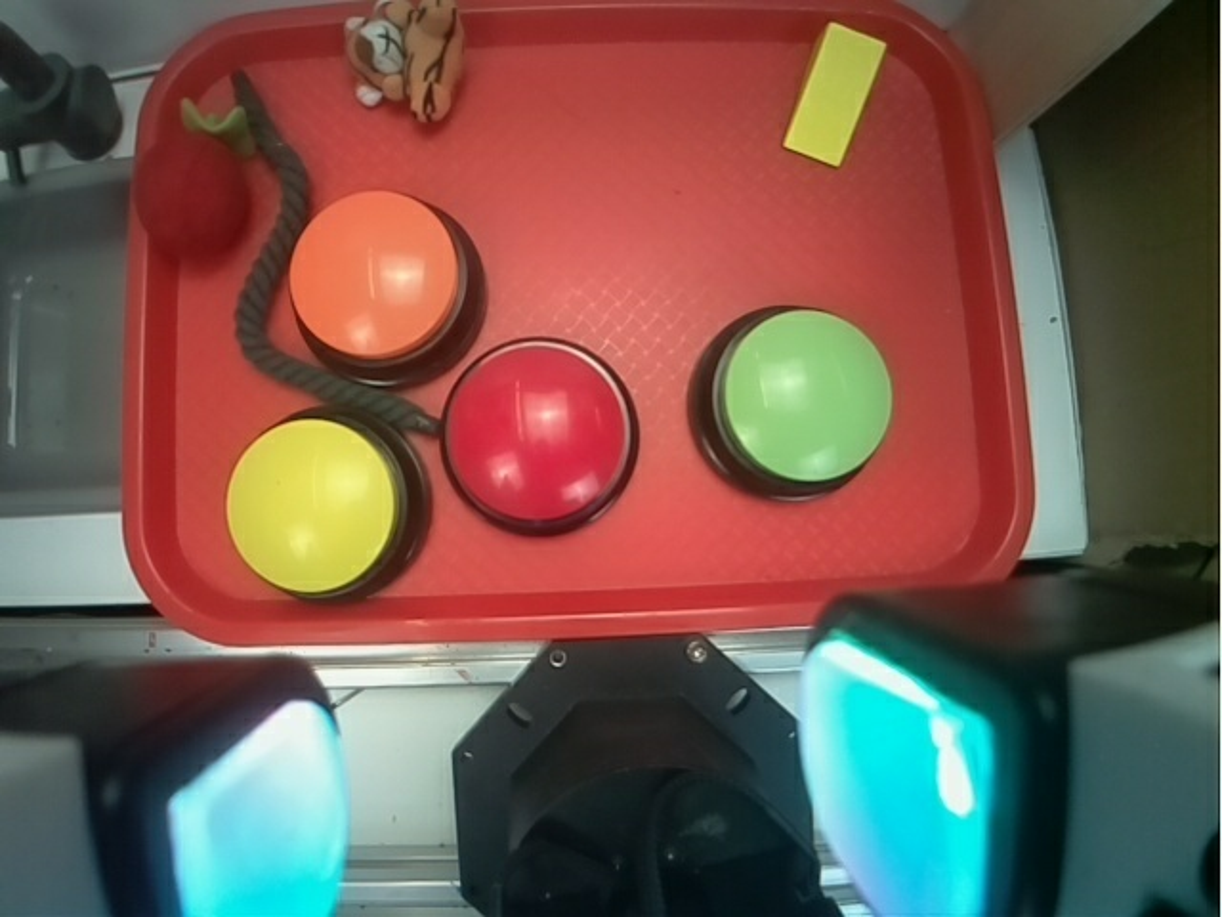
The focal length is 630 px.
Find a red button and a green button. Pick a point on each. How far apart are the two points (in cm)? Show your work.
Red button: pixel (539, 430), depth: about 24.9 cm
Green button: pixel (799, 400), depth: about 25.9 cm
Gap in the image plane: about 10.7 cm
Depth gap = 25.9 - 24.9 = 1.0 cm
Total distance = sqrt(gap in the image plane^2 + depth gap^2) = sqrt(10.7^2 + 1.0^2) = 10.7 cm
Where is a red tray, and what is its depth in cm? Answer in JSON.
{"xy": [611, 155], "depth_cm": 28.9}
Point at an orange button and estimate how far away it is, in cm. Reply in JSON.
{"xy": [379, 281], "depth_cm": 24.9}
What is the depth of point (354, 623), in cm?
26.0
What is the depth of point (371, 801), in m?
0.270
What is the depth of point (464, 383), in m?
0.254
